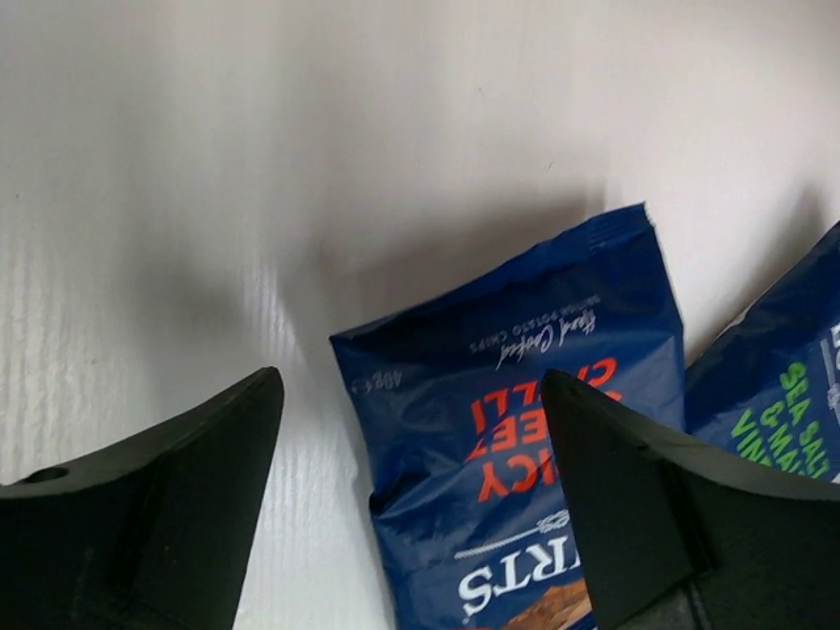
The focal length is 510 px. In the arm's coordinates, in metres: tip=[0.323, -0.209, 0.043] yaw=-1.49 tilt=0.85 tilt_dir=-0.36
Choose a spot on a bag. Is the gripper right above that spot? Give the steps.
Bag: at (441, 374)
Where the gripper would land: (415, 386)
Offset right in the image ~ 0.006 m
Offset up in the image ~ 0.004 m
Image right, in the arm's axes = (cos(yaw), sin(yaw)) = (cos(-1.49), sin(-1.49)) = (0.081, -0.997)
Image up, in the arm's axes = (-sin(yaw), cos(yaw)) = (0.997, 0.081)
Move = offset right * image right + offset up * image up = 0.006 * (0.081, -0.997) + 0.004 * (0.997, 0.081) = (0.004, -0.006) m
New position = tip + move = (0.323, -0.209) + (0.004, -0.006) = (0.327, -0.215) m
Length of the move = sqrt(0.004**2 + (-0.006)**2) = 0.007 m
Lined up (within 0.02 m)? 0.007 < 0.02, so yes
